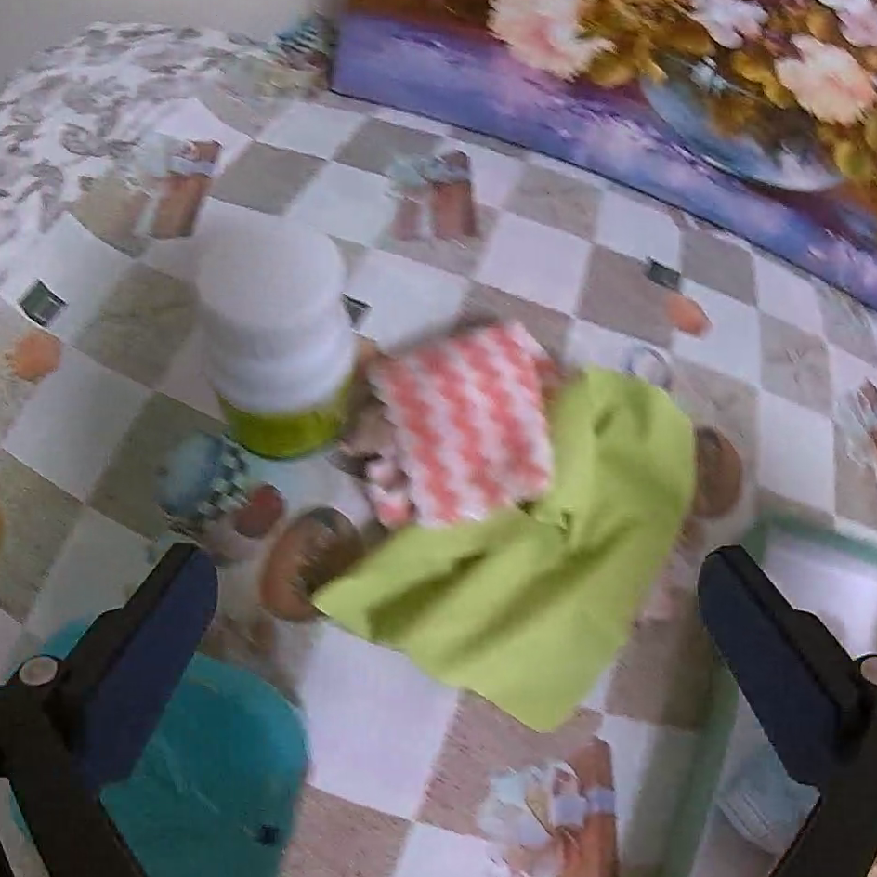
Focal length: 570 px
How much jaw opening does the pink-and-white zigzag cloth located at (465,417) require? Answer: 6.9 cm.
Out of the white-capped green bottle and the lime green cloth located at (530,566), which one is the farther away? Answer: The lime green cloth.
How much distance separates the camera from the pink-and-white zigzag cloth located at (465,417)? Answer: 23.4 cm.
